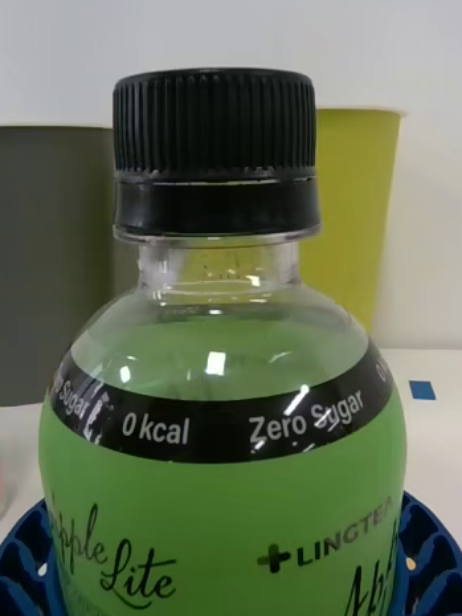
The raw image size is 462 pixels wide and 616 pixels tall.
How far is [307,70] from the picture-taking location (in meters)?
0.480

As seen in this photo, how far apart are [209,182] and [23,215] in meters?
0.319

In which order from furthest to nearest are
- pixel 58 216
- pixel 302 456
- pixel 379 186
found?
pixel 58 216 > pixel 379 186 > pixel 302 456

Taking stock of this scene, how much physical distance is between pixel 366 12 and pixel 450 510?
411 millimetres

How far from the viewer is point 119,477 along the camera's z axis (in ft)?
0.373

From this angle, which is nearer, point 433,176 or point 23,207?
point 23,207

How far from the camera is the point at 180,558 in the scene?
0.369 ft

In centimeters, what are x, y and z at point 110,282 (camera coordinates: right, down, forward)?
(-11.3, -2.4, 48.7)

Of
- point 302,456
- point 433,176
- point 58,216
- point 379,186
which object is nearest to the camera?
point 302,456

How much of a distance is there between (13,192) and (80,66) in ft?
0.646

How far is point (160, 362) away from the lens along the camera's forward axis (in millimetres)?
120

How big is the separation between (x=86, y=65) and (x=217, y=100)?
460mm

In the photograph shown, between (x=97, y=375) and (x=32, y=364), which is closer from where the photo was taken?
(x=97, y=375)

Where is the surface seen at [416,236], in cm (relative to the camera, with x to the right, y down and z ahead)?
(18.3, -7.1, 51.4)

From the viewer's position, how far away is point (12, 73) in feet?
1.709

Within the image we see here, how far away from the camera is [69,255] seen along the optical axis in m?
0.429

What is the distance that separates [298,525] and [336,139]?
0.274 meters

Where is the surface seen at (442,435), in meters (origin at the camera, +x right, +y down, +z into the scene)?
(0.157, 0.094, 0.385)

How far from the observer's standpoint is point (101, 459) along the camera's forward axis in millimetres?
116

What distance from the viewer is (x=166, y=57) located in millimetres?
495

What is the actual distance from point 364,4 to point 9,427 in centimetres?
47.0

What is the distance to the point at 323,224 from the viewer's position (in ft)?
1.160

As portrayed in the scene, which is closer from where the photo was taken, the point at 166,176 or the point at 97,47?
the point at 166,176
